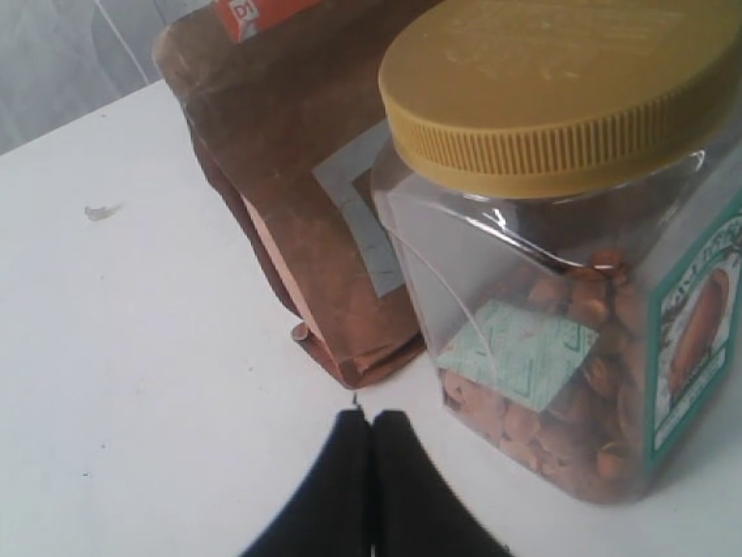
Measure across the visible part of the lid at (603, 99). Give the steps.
Actual size: about 7.8 cm
Edges: (384, 99), (734, 99)
Size in pixels = 734 - 384 = 350 px
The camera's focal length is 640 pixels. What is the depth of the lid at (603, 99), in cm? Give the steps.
Distance from the camera = focal length * actual size / size in pixels = 640 * 7.8 / 350 = 14.3 cm
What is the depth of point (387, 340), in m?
0.29
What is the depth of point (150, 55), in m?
0.73
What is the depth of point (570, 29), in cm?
16.0
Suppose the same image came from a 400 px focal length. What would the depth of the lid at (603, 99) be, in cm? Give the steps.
Distance from the camera = focal length * actual size / size in pixels = 400 * 7.8 / 350 = 8.9 cm
